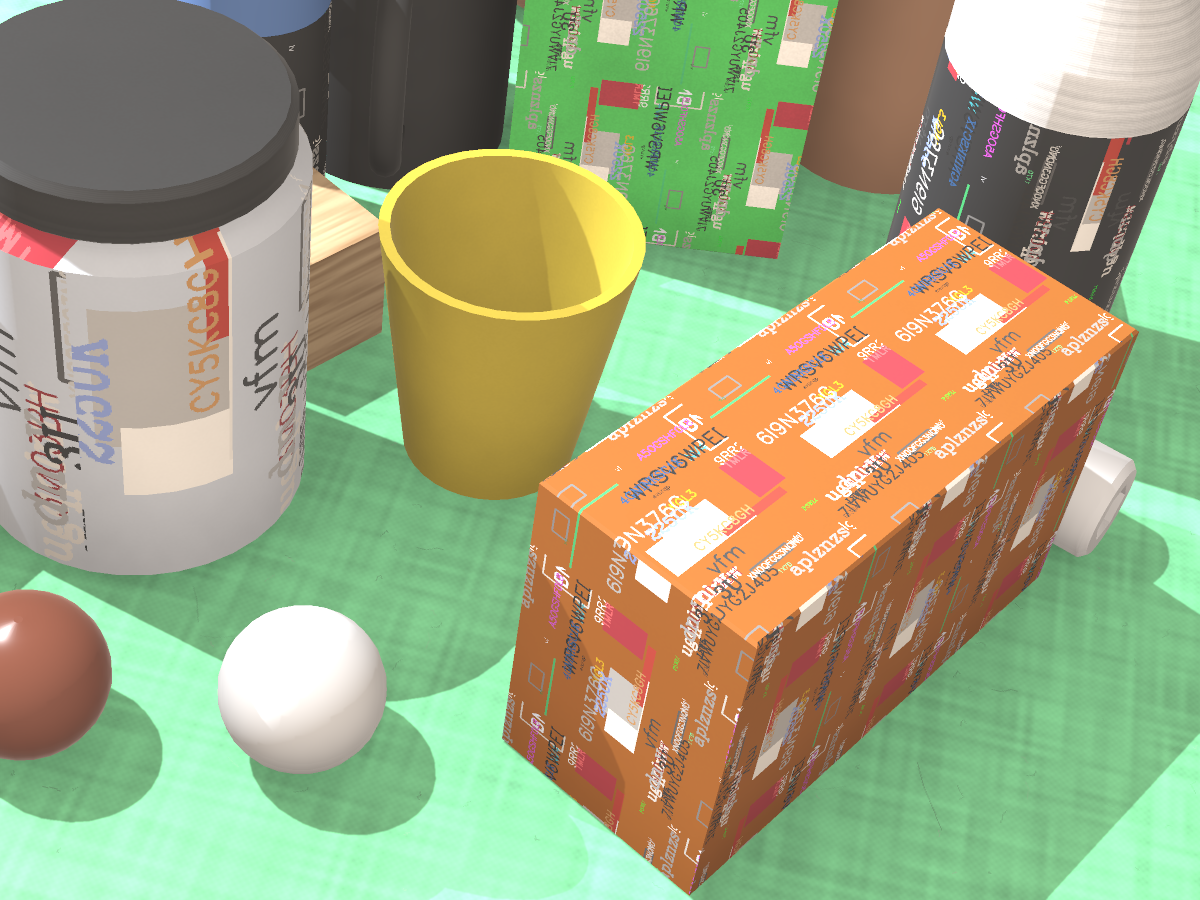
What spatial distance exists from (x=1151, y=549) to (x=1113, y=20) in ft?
0.504

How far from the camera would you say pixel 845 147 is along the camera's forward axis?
680 millimetres

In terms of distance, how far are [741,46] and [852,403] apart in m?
0.166

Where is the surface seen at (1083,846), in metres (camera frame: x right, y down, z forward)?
(0.119, 0.098, 0.512)

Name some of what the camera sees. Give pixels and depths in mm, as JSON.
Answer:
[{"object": "mug", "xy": [437, 83], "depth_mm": 635}]

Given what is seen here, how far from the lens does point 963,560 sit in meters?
0.504

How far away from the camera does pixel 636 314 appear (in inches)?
24.88

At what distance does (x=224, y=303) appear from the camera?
1.558 feet

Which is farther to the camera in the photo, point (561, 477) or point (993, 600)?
point (993, 600)

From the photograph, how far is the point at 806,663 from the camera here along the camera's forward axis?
0.454 metres

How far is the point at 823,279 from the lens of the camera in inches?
25.78

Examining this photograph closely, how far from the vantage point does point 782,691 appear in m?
0.452

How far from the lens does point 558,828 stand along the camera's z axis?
0.496m

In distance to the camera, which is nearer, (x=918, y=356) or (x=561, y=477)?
(x=561, y=477)

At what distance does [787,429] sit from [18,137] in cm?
18.3

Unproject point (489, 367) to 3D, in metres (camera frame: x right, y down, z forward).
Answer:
(-0.028, -0.021, 0.524)

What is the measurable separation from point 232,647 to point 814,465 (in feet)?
0.467

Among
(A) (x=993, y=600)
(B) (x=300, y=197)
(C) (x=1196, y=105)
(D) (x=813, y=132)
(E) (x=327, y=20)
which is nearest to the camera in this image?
(B) (x=300, y=197)
